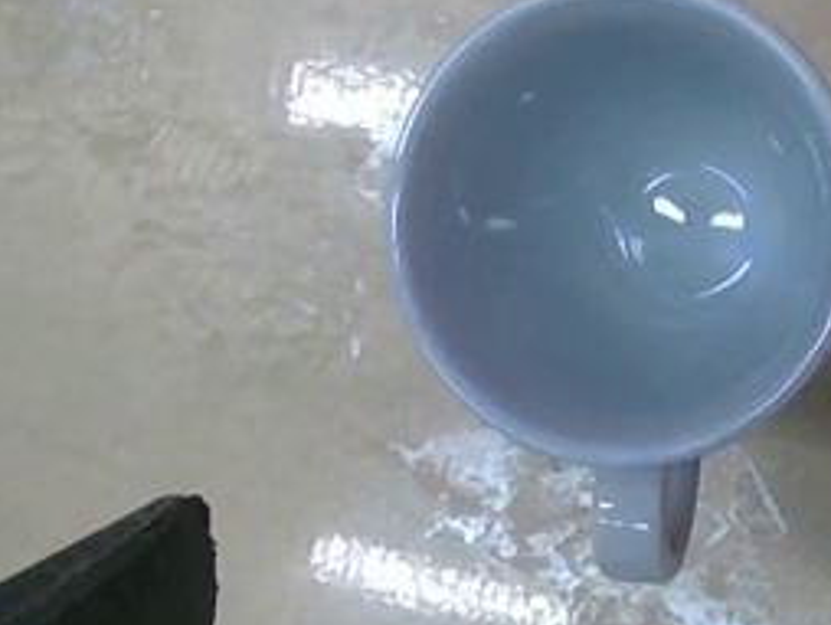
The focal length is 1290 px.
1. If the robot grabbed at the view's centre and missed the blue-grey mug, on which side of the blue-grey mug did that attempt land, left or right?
left
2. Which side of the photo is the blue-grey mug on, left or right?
right
